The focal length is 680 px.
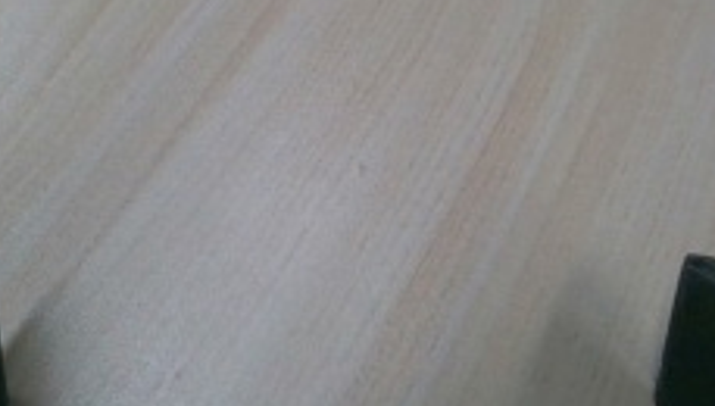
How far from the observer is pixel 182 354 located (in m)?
0.099

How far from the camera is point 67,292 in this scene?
0.101 m

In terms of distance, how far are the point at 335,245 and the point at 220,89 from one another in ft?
0.122

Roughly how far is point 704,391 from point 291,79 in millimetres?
81

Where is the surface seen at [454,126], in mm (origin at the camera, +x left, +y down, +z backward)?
(-17, -13, -125)

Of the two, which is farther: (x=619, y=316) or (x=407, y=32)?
(x=407, y=32)

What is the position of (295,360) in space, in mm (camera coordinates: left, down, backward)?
(10, 24, -101)

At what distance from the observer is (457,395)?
102 mm

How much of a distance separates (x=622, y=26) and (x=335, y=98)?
2.32 inches

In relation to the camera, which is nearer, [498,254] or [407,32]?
[498,254]

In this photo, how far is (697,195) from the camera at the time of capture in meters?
0.124

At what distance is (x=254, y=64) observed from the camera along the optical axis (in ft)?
0.416

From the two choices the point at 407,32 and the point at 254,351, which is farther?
the point at 407,32

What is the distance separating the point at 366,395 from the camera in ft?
0.328

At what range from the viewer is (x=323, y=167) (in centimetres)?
11.8

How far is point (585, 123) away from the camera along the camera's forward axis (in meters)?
0.129

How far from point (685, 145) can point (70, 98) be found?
0.110m

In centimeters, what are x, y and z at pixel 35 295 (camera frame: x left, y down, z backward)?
(5.1, 1.4, -10.0)

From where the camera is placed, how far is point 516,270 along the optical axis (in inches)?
4.45

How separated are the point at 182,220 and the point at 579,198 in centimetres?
6.7

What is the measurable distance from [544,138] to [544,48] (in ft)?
0.069
